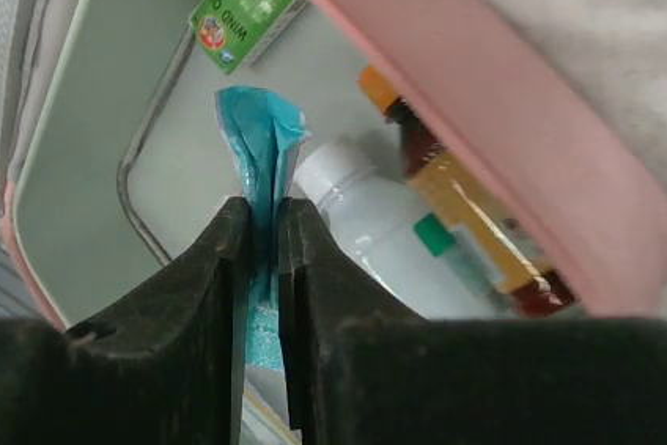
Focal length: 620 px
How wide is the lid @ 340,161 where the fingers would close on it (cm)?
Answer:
~1.6 cm
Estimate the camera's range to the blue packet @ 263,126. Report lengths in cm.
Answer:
~14.5 cm
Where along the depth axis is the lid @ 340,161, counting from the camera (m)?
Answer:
~0.238 m
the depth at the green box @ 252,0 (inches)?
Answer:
~9.9 in
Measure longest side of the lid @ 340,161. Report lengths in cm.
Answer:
~2.7 cm
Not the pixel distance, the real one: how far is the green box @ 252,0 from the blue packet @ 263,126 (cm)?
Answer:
~12.1 cm
